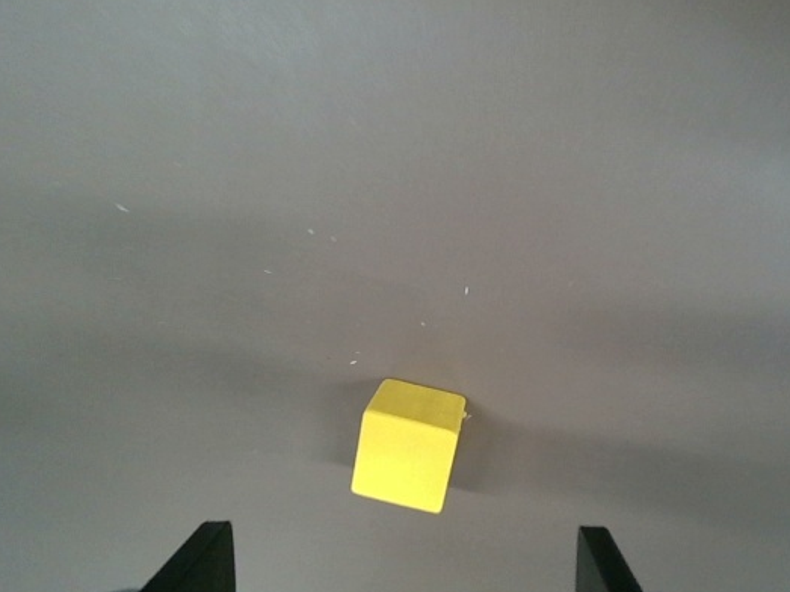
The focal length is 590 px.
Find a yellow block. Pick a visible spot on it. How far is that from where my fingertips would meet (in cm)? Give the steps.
Where the fingertips would meet: pixel (410, 539), depth ≈ 16.4 cm
Yellow block: pixel (407, 446), depth ≈ 29.4 cm
Forward = object depth - fingertip depth = 29.4 - 16.4 = 13.0 cm
Right of the fingertips ≈ -1.0 cm
Down from the fingertips ≈ 0.0 cm
Distance = sqrt(forward^2 + right^2 + down^2) = sqrt(13.0^2 + (-1.0)^2 + 0.0^2) = 13.0 cm
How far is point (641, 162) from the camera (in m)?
0.289
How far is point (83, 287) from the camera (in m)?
0.343
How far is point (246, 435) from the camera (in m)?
0.358
